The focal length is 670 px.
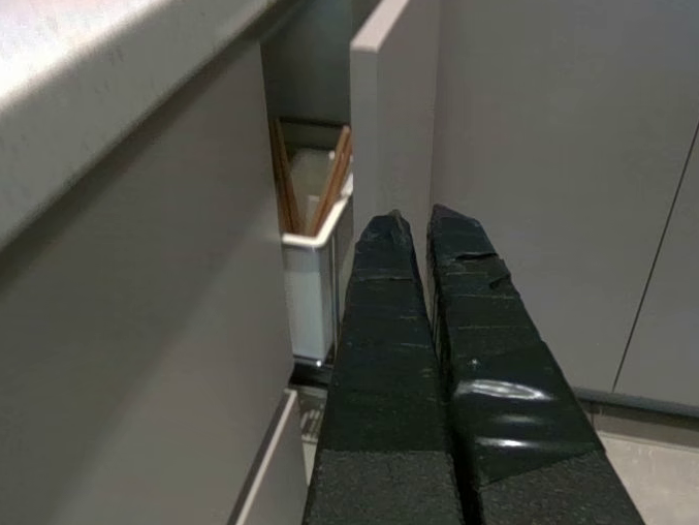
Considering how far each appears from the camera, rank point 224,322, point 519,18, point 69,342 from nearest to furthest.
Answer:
point 69,342 < point 224,322 < point 519,18

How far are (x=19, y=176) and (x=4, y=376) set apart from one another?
8.4cm

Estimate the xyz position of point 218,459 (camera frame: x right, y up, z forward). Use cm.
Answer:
(-9.7, -14.5, 49.1)

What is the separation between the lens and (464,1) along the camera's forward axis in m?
0.756

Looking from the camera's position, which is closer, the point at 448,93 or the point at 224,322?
the point at 224,322

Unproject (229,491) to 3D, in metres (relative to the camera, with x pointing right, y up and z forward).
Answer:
(-0.096, -0.181, 0.528)

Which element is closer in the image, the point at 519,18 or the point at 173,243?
the point at 173,243

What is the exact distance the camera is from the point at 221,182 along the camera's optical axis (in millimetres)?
418

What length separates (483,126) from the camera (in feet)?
2.777

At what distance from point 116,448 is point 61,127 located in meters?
0.183

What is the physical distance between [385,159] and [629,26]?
39.5 centimetres

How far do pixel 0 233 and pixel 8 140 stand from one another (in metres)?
0.029

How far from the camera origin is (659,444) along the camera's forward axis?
1052mm

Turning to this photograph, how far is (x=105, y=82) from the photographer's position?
24.7 cm

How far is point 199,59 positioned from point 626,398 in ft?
3.272

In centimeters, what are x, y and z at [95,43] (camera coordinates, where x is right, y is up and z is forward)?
(-9.1, 7.8, 23.9)

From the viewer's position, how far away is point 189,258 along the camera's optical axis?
38.9cm

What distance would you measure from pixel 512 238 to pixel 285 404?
0.435 m

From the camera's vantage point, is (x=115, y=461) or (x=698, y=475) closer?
(x=115, y=461)

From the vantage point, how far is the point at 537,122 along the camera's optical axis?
824 millimetres

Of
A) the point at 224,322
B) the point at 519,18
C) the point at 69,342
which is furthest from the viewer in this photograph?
the point at 519,18

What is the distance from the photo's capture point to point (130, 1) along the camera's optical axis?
26.7cm

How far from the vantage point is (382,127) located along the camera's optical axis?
48.6 centimetres
